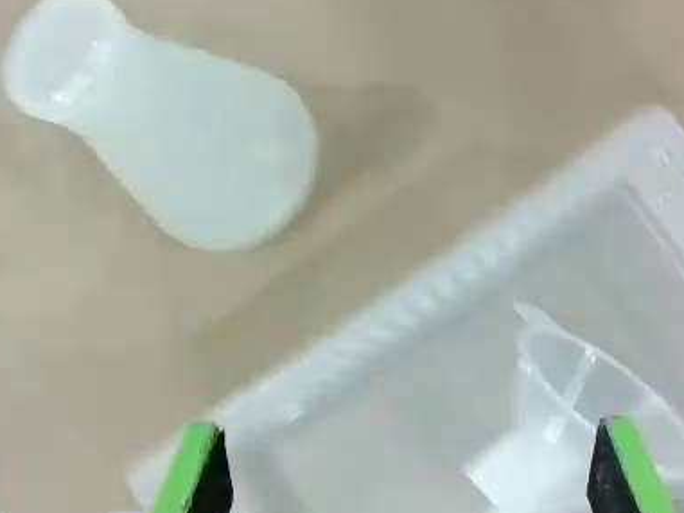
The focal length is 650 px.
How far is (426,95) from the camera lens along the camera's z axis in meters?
0.342

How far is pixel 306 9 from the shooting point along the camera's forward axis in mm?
366

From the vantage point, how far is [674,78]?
311 millimetres

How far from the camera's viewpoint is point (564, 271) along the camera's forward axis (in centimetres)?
31.5

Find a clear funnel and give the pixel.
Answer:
[564, 424]

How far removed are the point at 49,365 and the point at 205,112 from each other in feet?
0.720

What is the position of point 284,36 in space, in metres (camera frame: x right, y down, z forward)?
(-0.035, -0.129, 0.368)

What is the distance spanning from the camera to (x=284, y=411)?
337 mm

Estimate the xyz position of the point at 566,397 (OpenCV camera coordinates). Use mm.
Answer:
(112, 71, 308)

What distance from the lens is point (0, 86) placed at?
42.1 cm

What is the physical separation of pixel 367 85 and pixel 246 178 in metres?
0.097

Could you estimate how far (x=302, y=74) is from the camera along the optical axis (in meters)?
0.361

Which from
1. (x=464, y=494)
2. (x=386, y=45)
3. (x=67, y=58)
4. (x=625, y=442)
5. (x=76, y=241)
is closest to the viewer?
(x=625, y=442)

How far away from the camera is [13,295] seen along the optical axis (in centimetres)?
39.3

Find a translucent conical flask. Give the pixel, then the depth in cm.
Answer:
(160, 119), 23.8 cm

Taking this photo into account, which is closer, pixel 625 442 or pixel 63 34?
pixel 625 442

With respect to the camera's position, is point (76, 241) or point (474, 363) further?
point (76, 241)

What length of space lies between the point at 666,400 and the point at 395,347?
0.144 metres

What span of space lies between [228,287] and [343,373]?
0.265ft
